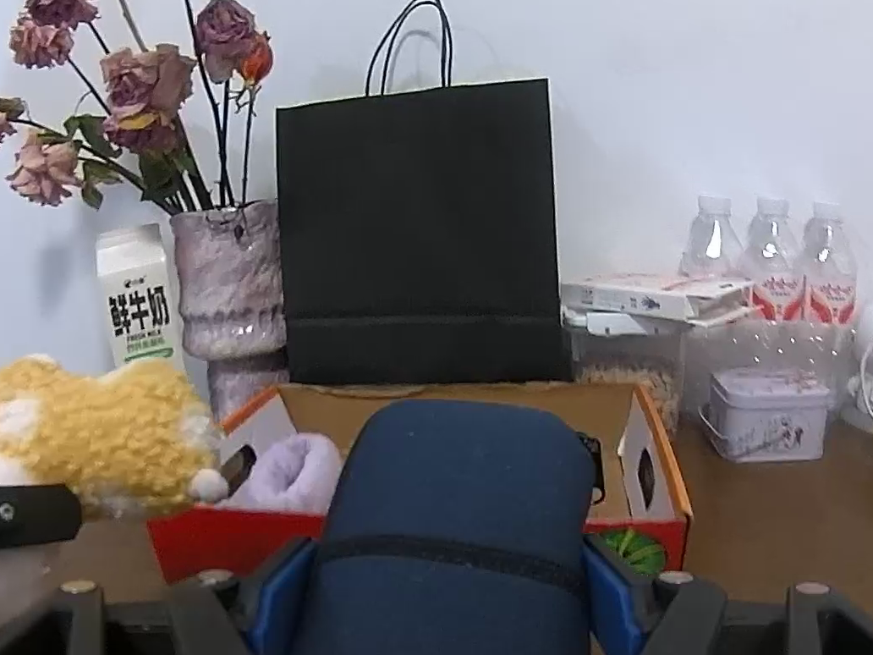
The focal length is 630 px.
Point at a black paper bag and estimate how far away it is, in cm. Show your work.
Pixel: (424, 238)
Edge pixels: (410, 91), (430, 383)
Size in the image = √((430 − 410)² + (383 − 91)²) = 293 px
True size ≈ 25.9 cm
Depth = focal length × true size / size in the image = 630 × 25.9 / 293 = 55.7 cm
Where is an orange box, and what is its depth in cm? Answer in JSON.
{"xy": [665, 466], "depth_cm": 36.9}
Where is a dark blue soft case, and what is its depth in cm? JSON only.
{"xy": [458, 534], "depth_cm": 12.2}
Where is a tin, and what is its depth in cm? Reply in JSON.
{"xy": [771, 415], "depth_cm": 49.1}
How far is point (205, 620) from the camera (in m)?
0.080
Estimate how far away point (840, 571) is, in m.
0.342
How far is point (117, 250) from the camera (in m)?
0.547
